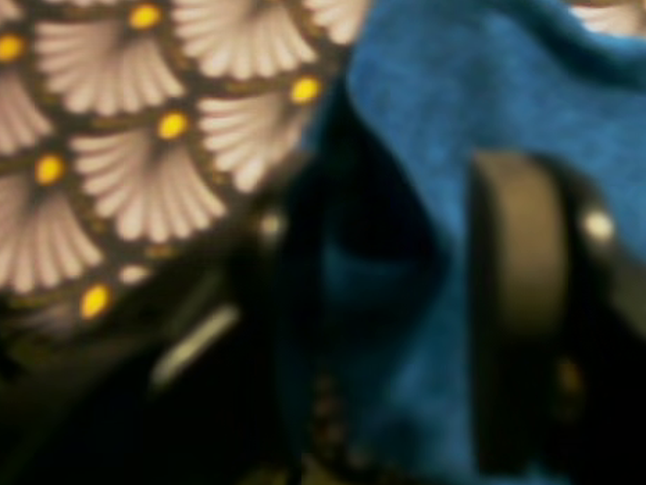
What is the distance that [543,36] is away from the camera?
160 millimetres

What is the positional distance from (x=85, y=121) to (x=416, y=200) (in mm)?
72

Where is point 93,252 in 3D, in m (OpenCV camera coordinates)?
(-0.045, 0.002, 0.157)

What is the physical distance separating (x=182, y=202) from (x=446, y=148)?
56mm

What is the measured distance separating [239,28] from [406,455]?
0.099 meters

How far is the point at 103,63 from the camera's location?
0.169 m

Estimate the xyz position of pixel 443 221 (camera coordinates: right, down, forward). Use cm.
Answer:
(2.4, -0.4, 14.3)

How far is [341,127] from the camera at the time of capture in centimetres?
16.3

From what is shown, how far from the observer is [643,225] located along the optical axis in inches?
6.12

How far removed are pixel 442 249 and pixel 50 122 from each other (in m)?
0.087

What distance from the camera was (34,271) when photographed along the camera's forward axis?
156 mm

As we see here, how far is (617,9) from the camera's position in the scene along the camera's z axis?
0.172 m

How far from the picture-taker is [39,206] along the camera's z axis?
0.160 meters

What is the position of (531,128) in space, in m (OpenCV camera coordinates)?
(0.046, -0.025, 0.162)

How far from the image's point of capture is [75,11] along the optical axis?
172 mm

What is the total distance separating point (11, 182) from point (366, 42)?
0.257 feet

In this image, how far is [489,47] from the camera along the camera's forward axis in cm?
16.0
